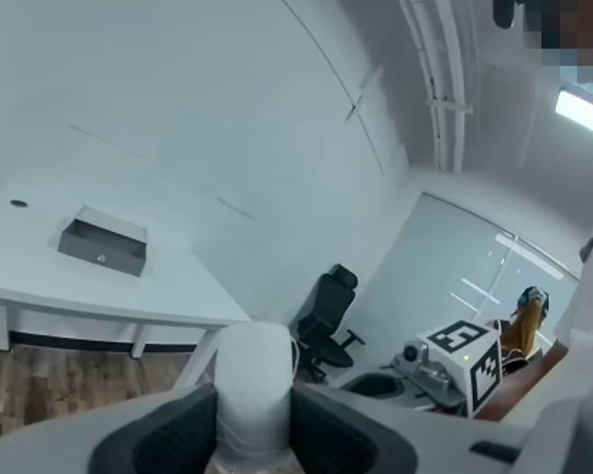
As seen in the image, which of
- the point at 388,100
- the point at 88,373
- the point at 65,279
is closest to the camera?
the point at 65,279

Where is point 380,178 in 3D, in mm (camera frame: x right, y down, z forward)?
(823, -587, 2160)

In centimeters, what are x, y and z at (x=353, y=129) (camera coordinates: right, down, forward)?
(43.1, -80.2, 161.2)

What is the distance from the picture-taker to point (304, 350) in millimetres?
2004

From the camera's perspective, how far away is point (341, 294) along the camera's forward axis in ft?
7.32

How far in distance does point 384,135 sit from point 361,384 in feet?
7.14

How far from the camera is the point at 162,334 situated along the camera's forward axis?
107.6 cm

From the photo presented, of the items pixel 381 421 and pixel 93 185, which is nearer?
pixel 381 421

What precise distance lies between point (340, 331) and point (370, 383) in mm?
2340

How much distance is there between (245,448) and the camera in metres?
0.07

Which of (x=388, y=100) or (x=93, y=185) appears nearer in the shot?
(x=93, y=185)

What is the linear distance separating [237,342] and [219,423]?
4.4 centimetres

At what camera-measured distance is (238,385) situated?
8.4 centimetres

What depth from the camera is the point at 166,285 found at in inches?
21.56

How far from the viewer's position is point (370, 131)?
177.2 centimetres

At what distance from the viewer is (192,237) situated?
40.58 inches

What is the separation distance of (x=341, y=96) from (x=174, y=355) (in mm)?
2091

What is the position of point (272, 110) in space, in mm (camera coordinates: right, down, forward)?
(-103, -669, 1107)

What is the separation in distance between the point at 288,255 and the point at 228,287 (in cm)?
52.8

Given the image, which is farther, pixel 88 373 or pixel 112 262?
pixel 88 373

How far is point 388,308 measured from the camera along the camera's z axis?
2.16 m

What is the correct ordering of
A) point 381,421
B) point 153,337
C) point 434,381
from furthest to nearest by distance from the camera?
point 153,337
point 434,381
point 381,421

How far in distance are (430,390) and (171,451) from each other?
219 mm
